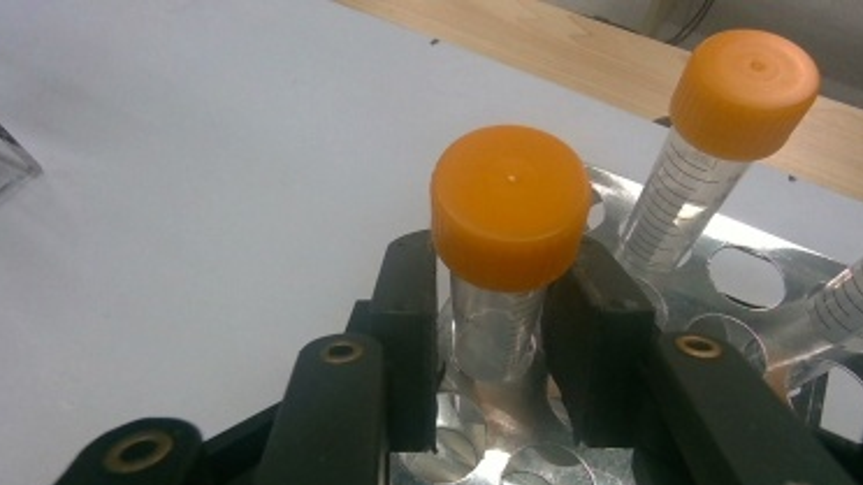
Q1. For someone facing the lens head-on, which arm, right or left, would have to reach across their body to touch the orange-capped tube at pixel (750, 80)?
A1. Right.

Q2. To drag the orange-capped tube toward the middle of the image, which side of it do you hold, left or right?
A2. Left.

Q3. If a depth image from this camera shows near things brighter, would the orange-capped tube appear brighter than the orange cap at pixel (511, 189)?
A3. No.

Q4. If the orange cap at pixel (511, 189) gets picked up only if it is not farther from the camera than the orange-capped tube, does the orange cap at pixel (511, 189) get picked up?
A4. Yes.

